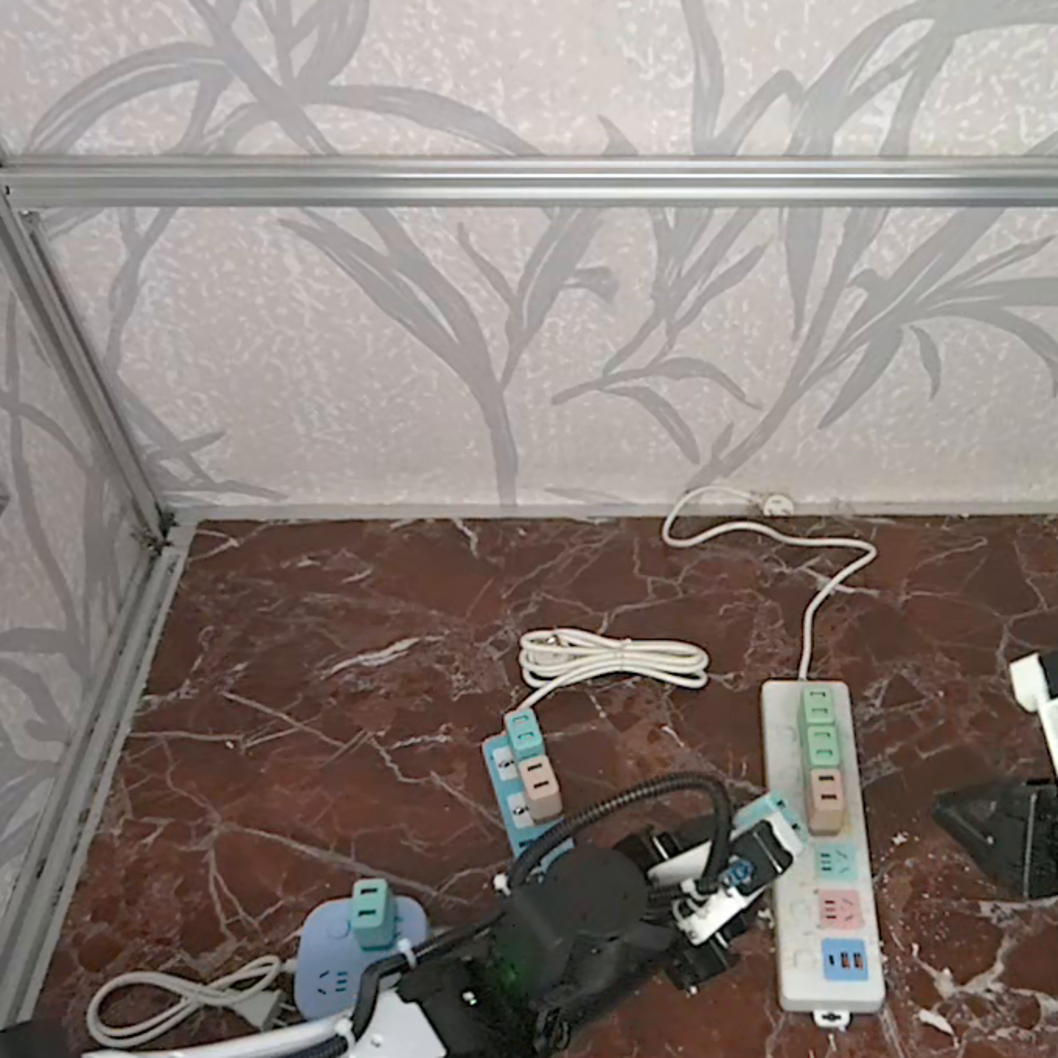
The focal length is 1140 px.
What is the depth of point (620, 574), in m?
1.200
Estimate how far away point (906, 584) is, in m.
1.193
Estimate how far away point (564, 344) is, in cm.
113.3
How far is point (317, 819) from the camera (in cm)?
101.3
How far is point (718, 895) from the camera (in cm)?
65.4
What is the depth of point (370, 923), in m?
0.870
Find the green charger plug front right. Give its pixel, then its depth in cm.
(817, 716), 99.8 cm
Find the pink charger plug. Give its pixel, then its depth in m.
(541, 779), 0.957 m
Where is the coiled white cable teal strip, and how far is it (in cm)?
(547, 657), 109.2 cm
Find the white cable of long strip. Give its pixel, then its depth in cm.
(872, 552), 118.5 cm
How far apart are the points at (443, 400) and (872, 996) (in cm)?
71.3
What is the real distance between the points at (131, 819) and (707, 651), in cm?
54.5
